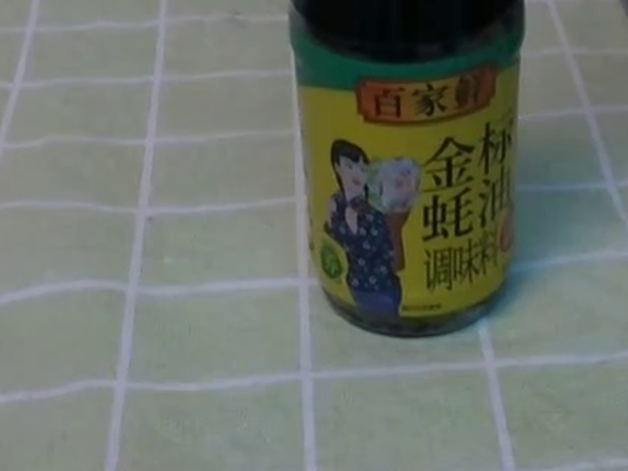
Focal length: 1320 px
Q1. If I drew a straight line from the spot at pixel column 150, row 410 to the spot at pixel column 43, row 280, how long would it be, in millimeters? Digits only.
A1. 66

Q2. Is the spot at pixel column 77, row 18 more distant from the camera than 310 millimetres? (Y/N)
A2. Y.

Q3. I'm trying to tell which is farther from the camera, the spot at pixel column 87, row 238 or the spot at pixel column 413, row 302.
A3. spot at pixel column 87, row 238

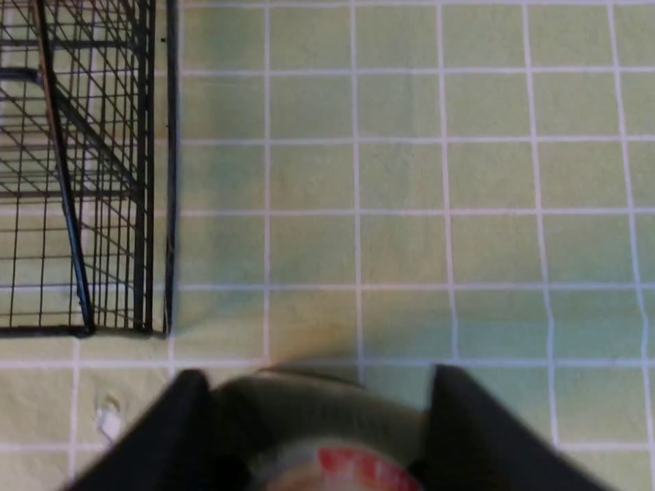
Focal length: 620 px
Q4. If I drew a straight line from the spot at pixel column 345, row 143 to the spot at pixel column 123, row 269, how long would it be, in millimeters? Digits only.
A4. 139

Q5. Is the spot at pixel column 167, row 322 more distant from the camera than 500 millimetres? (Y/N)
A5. N.

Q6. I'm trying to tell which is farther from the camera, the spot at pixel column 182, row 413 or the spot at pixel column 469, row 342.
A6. spot at pixel column 469, row 342

